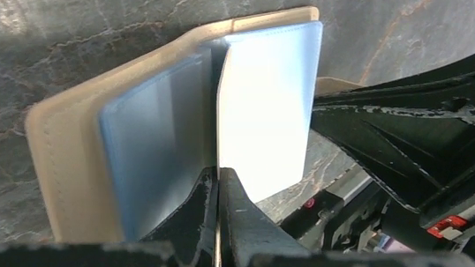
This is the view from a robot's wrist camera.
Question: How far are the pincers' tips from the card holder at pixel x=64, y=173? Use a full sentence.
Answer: The card holder at pixel x=64, y=173 lies roughly 2.2 in from the fingertips.

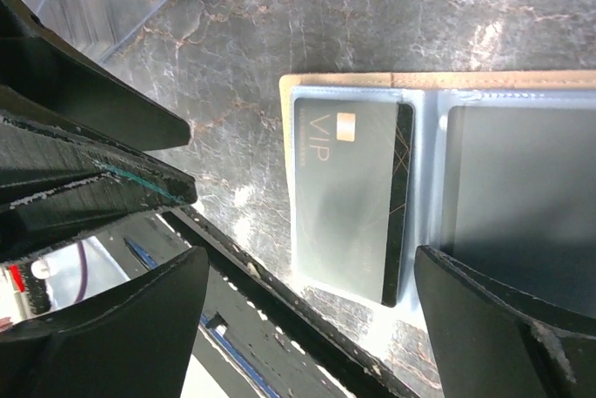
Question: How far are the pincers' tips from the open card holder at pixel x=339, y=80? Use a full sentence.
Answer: The open card holder at pixel x=339, y=80 lies roughly 2.9 in from the fingertips.

